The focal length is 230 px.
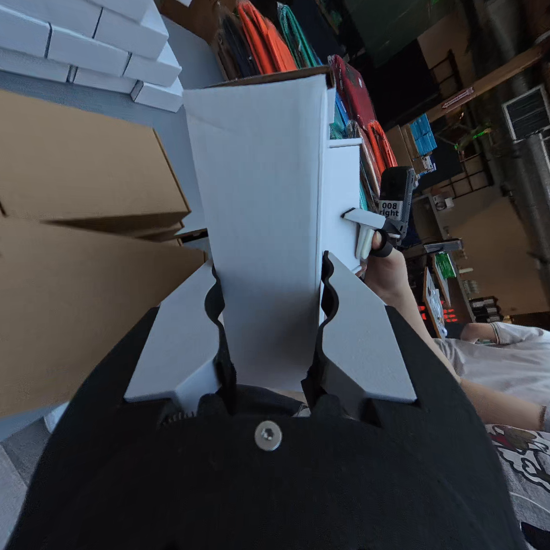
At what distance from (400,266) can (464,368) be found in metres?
0.986

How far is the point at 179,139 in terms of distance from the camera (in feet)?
1.840

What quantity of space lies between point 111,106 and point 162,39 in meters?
0.159

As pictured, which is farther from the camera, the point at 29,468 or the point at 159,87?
the point at 29,468

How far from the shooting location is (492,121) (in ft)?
14.641

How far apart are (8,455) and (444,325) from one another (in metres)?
3.830

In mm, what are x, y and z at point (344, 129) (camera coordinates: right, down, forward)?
(290, -606, 962)

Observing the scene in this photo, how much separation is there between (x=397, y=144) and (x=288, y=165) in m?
3.018

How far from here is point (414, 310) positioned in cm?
43.4

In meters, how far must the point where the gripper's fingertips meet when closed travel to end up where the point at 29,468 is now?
1.136

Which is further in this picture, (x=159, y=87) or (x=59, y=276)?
(x=159, y=87)

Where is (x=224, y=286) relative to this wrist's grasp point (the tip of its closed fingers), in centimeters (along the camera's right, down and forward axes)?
(-2.5, 2.0, -3.7)

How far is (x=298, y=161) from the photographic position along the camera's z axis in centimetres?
8.5

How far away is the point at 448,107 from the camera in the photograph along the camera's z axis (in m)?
4.125

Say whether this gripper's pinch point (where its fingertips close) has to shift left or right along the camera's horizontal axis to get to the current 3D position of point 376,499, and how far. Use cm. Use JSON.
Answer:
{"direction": "right", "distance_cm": 1.9}

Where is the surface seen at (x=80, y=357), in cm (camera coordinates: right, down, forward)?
(-11.6, 4.9, 13.7)

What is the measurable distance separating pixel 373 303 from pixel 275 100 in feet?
0.268

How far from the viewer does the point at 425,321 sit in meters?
2.931

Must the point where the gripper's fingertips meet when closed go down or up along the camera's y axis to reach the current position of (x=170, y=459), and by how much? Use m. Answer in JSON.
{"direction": "down", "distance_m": 0.052}

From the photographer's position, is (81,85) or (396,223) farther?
(81,85)

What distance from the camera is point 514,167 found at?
462.0 centimetres

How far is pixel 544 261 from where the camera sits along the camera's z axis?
486.0 centimetres

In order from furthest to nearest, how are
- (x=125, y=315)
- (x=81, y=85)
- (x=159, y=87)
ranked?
(x=159, y=87) → (x=81, y=85) → (x=125, y=315)

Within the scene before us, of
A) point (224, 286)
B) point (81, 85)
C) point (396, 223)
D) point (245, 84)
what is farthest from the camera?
point (81, 85)

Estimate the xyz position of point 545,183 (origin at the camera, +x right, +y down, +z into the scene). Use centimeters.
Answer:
(473.0, -160.0, 403.4)

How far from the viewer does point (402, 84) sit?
14.830 feet

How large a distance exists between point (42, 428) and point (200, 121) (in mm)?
1151
